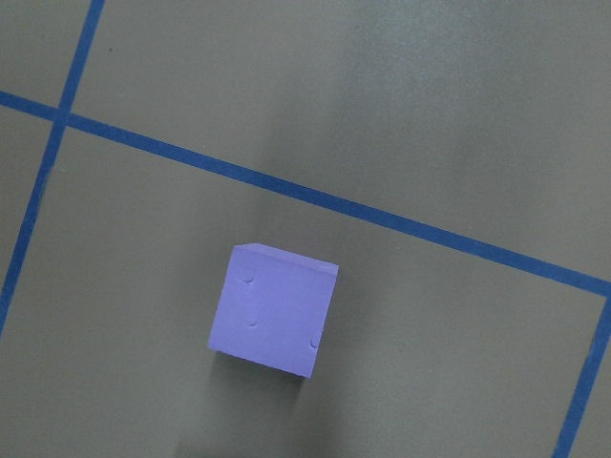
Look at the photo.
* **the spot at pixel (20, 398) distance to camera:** 0.32 meters
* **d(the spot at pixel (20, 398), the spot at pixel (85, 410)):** 0.05 meters
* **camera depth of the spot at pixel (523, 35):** 0.29 meters
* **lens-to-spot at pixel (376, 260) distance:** 0.30 meters
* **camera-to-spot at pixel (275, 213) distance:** 0.31 meters
